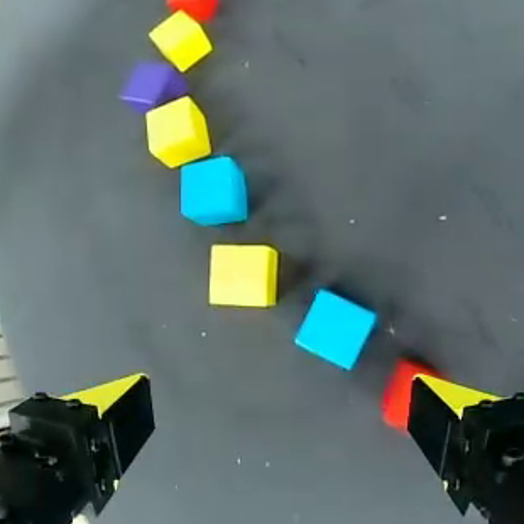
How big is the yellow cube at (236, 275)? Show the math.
Actual size: about 3.3 cm
Edges: (209, 274), (275, 277)
Size in pixels = sqrt((275 - 209)^2 + (277 - 274)^2) = 66 px
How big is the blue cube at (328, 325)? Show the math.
Actual size: about 3.1 cm
Edges: (306, 314), (364, 343)
Size in pixels = sqrt((364 - 306)^2 + (343 - 314)^2) = 65 px
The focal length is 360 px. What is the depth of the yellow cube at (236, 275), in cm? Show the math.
Depth = focal length * actual size / size in pixels = 360 * 3.3 / 66 = 18.0 cm
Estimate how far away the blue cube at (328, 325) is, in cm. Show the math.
Depth = focal length * actual size / size in pixels = 360 * 3.1 / 65 = 17.2 cm
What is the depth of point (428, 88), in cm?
20.6
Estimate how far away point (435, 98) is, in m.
0.205
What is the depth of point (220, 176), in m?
0.185
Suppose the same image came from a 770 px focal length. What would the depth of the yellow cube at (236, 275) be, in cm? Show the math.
Depth = focal length * actual size / size in pixels = 770 * 3.3 / 66 = 38.5 cm
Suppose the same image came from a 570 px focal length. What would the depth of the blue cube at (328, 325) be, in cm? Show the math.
Depth = focal length * actual size / size in pixels = 570 * 3.1 / 65 = 27.2 cm
